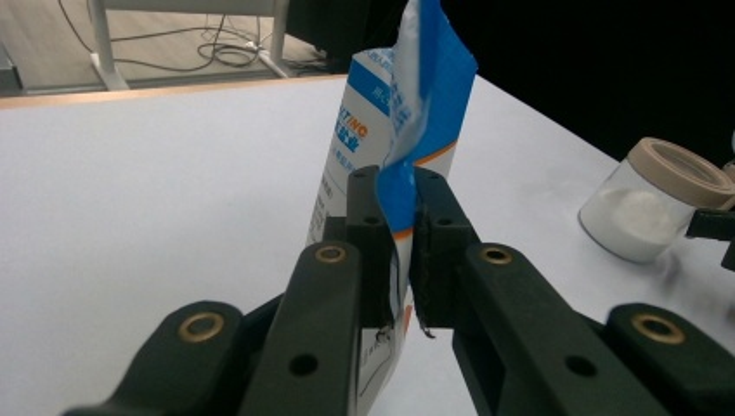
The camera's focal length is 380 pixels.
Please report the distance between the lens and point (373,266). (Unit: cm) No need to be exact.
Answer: Estimated at 9 cm.
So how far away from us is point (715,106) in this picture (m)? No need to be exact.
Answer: Its depth is about 0.99 m.
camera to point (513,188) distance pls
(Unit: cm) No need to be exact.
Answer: 40 cm or so.
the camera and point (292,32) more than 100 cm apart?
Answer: yes
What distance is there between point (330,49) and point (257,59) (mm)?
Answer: Just about 388 mm.
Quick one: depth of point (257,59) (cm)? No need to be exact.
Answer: Looks like 198 cm.
